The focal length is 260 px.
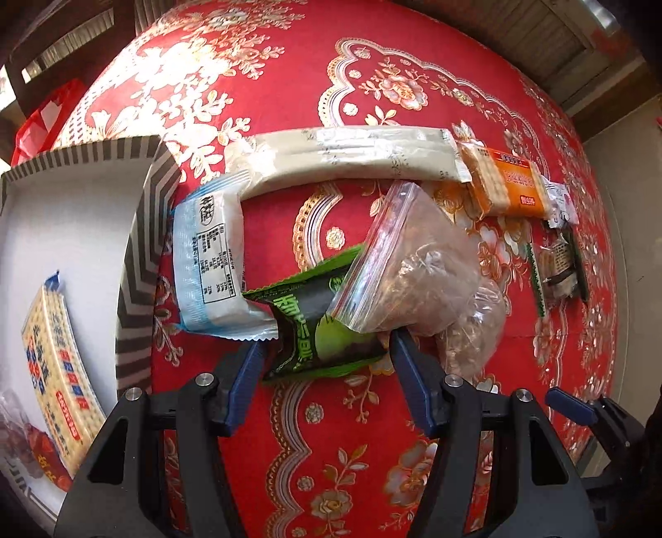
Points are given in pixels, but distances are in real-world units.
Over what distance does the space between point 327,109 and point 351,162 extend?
65 mm

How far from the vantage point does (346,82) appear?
0.551 feet

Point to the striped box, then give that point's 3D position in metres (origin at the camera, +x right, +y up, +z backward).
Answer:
(137, 257), at (-0.086, 0.006, -0.091)

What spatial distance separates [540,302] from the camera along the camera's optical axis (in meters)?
0.167

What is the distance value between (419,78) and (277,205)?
0.658 feet

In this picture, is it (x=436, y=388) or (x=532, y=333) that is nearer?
(x=436, y=388)

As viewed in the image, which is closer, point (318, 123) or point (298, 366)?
point (298, 366)

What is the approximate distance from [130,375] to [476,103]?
1.201 ft

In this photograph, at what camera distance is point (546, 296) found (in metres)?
0.163

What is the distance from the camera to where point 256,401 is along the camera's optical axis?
11.9cm

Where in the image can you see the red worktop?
[372,455]

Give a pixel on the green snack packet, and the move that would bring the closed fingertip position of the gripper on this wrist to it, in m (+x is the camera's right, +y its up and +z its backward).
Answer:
(319, 327), offset (-0.003, 0.012, 0.032)

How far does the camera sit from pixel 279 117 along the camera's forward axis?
0.496 ft

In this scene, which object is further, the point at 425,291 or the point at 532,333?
the point at 532,333

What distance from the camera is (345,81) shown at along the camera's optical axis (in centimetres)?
16.8

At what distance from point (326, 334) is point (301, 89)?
176mm

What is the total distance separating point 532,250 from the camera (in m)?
0.169

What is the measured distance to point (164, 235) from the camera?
4.71 inches

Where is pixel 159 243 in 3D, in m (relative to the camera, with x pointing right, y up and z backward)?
(-0.090, 0.014, -0.115)

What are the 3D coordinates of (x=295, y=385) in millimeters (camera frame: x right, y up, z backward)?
(-17, -61, -125)

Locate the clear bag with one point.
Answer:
[414, 265]
